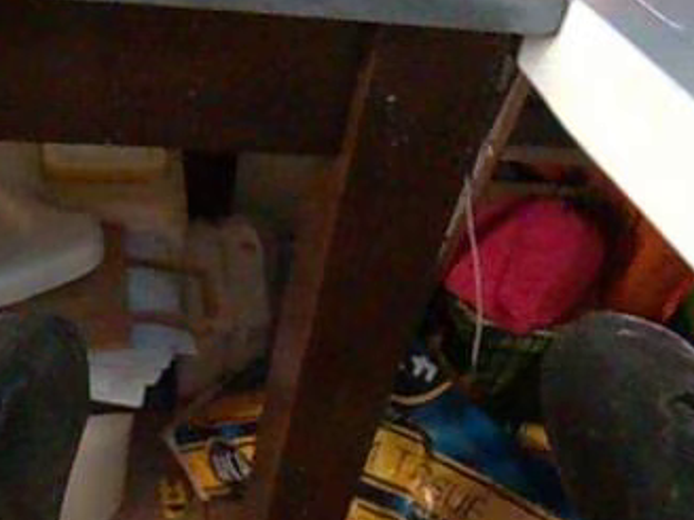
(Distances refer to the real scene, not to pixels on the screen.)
As the crow flies, pixel (43, 381) to pixel (183, 493) is 0.895 metres.
Pixel (43, 381) has a depth from the camera of 0.082 metres.
From the lens, pixel (485, 415) is about 0.910 metres away.
The camera's distance to pixel (286, 337) comes out to 0.502 metres.
Comparing pixel (314, 419) with pixel (197, 375), the object at greater depth is pixel (197, 375).
Pixel (183, 493) appears at a camera distance of 0.929 metres.
From the lens, pixel (195, 134) is about 0.374 metres away.
